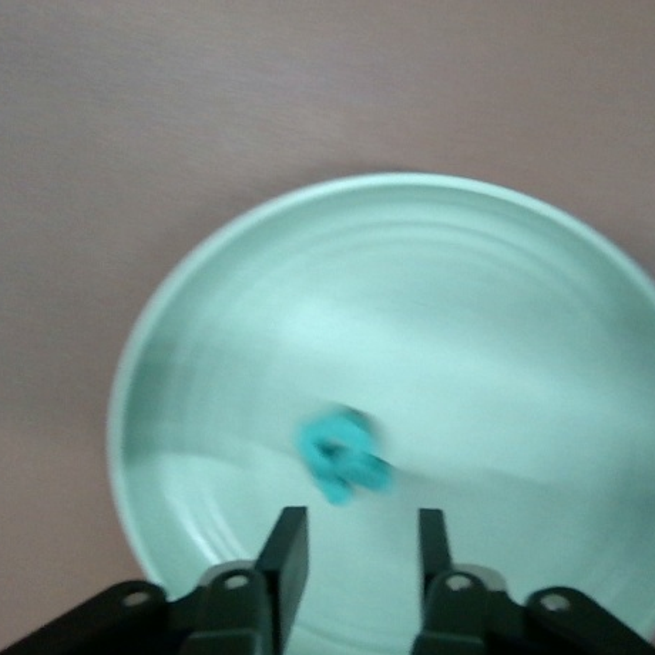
In the wrist camera image, the vertical offset of the teal letter from the gripper's pointing line is 20 millimeters up.
Only counting the approach direction, the teal letter is forward of the fingertip plane by 35 millimeters.
